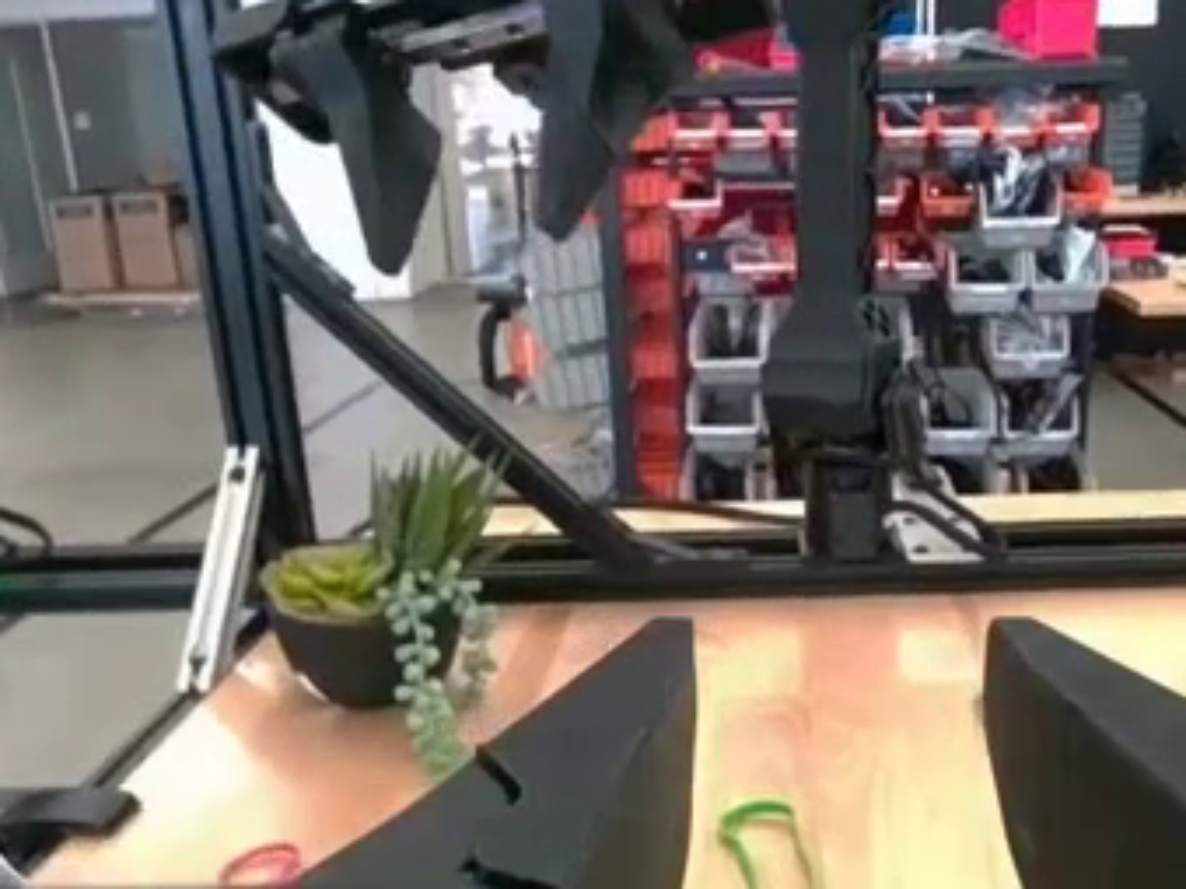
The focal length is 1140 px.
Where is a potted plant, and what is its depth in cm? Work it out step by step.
Position in the image: (376, 600)
Opposite edges: (271, 615), (492, 611)
Span in pixels = √((492 − 271)² + (615 − 611)²) = 221 px
Real span ≈ 10.6 cm
Distance from the camera = focal length × real span ÷ span in pixels = 1140 × 10.6 ÷ 221 = 54.7 cm
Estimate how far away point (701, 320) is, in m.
2.228
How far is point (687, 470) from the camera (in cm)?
238.6
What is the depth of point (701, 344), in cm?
224.3
